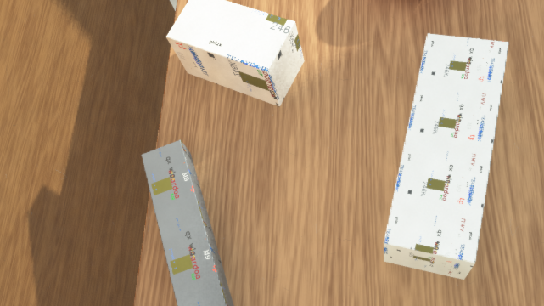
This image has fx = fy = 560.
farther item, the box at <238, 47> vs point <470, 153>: the box at <238, 47>
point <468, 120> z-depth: 519 mm
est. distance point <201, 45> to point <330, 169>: 192 mm
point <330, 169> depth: 601 mm
